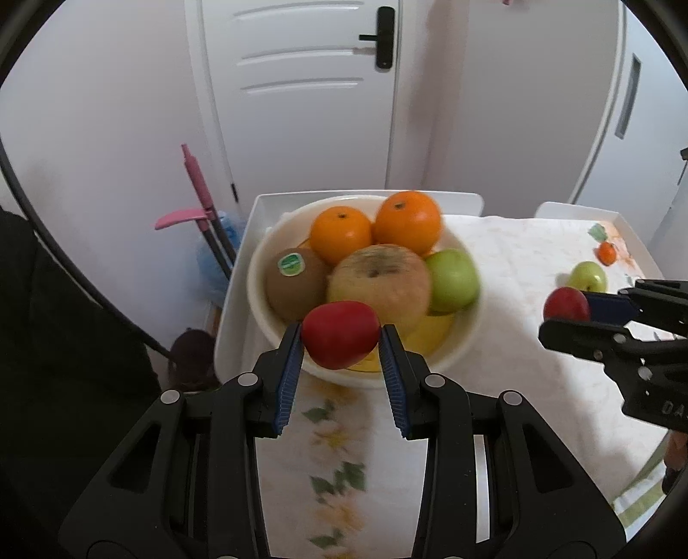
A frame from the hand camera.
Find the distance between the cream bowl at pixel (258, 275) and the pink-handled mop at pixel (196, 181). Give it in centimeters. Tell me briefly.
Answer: Around 24.2 cm.
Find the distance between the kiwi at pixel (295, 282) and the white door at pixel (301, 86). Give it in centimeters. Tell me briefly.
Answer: Around 98.2 cm.
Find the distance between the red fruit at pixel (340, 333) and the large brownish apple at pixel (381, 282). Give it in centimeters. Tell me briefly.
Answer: Around 6.3 cm.
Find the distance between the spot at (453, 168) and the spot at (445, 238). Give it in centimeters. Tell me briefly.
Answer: Around 80.4 cm.
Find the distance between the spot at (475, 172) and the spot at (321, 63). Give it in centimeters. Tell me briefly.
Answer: Around 69.1 cm.
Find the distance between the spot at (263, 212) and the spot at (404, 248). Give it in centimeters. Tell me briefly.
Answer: Around 16.9 cm.
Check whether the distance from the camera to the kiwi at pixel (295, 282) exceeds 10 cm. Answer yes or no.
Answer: Yes.
